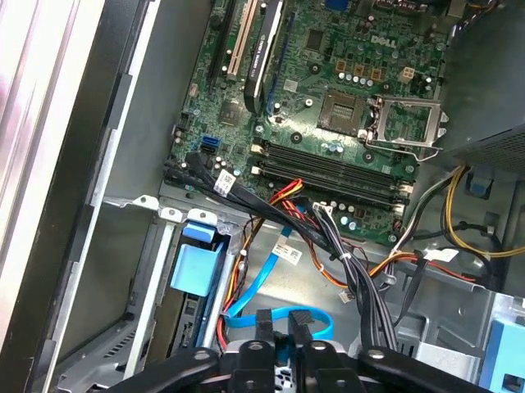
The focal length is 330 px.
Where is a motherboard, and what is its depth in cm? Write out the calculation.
Position in the image: (312, 90)
Endpoints: (197, 61), (438, 137)
Span in pixels = √((438 − 197)² + (137 − 61)²) = 253 px
Physical span ≈ 25.4 cm
Distance from the camera = focal length × physical span / span in pixels = 330 × 25.4 / 253 = 33.1 cm
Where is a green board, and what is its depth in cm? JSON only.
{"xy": [312, 67], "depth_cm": 33.8}
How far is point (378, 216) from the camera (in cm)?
32.9
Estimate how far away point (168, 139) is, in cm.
32.1
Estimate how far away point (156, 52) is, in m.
0.240
